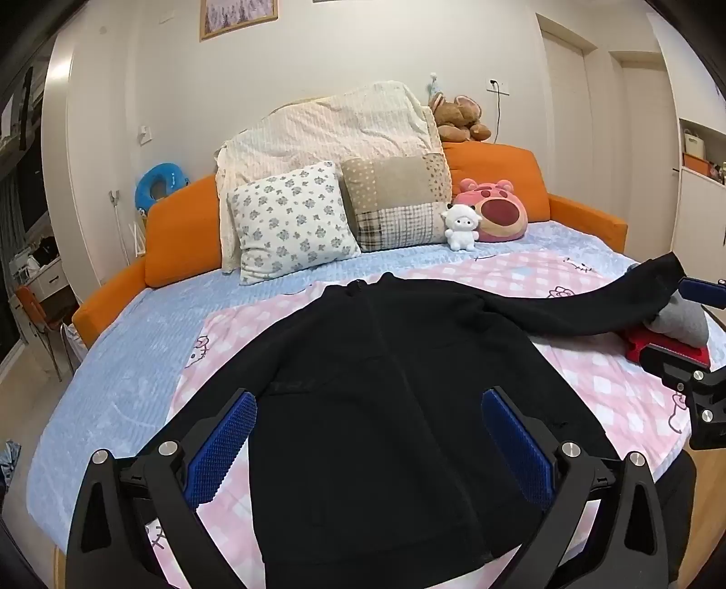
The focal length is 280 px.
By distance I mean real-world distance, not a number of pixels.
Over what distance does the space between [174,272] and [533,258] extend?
4.393ft

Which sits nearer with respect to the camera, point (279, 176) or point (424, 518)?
point (424, 518)

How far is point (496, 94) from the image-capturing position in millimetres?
1104

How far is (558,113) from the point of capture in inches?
46.36

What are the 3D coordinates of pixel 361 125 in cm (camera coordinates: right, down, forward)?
(-2.1, -79.5, 100.2)

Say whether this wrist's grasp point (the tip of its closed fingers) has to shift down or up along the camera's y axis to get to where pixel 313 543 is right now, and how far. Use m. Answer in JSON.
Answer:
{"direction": "down", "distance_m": 0.176}

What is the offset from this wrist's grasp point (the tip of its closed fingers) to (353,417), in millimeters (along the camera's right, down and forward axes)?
(-15, 90, 202)

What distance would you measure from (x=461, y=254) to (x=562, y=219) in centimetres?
70.9

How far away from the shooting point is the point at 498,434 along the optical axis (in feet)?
0.323

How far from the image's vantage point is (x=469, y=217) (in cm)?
90.9

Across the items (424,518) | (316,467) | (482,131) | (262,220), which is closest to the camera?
(424,518)

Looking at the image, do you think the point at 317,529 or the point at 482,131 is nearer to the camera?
the point at 317,529

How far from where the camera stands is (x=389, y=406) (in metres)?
0.335

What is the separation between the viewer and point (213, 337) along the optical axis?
1.965ft

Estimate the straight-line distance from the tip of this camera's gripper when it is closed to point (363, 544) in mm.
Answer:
181

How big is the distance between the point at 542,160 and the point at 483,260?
1.211 meters

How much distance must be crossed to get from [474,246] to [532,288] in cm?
36.8

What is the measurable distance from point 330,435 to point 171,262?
1062 mm

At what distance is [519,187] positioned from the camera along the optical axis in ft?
3.529

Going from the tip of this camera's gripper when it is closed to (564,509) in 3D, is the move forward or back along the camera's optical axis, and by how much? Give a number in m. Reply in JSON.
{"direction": "back", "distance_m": 0.087}

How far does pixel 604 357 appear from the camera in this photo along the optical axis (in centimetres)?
32.4

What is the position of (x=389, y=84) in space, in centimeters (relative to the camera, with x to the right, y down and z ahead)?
(10.2, -104.0, 96.8)

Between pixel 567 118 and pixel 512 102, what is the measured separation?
535 millimetres

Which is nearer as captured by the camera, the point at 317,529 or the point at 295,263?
the point at 317,529

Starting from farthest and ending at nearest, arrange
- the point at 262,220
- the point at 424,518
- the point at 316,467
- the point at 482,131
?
the point at 482,131, the point at 262,220, the point at 316,467, the point at 424,518

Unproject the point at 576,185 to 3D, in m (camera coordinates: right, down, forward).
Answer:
(1.503, -0.928, 1.458)

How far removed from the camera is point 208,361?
1.691ft
